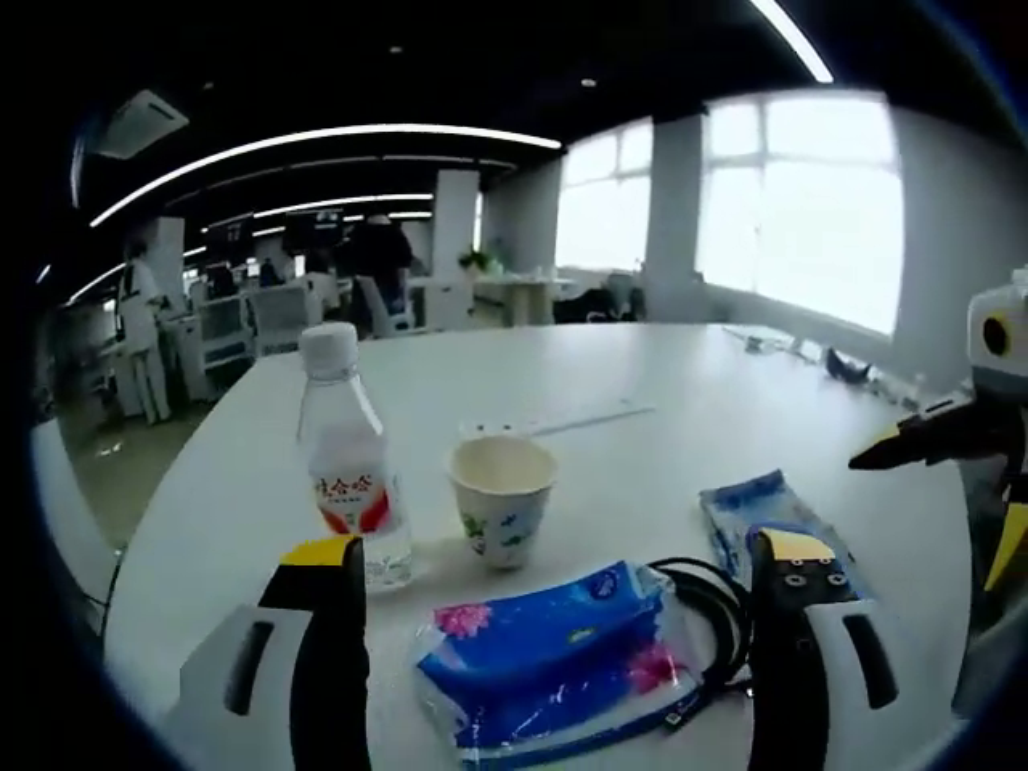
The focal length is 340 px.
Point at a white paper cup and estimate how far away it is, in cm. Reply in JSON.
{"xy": [501, 474], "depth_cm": 24.6}
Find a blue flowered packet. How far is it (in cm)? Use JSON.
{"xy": [530, 678], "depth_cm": 12.5}
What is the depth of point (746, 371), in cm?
74.1
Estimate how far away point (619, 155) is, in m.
3.076
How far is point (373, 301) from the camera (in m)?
1.709
